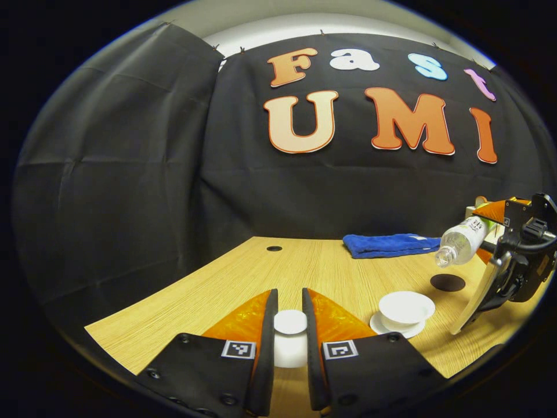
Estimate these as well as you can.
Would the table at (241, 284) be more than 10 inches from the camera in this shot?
yes
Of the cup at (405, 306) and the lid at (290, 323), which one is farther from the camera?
the cup
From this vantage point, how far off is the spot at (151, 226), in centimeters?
50.2 centimeters
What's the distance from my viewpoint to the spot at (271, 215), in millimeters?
801 millimeters
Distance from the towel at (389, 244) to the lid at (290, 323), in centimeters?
58.0 centimeters
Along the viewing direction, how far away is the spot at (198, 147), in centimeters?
75.8 centimeters
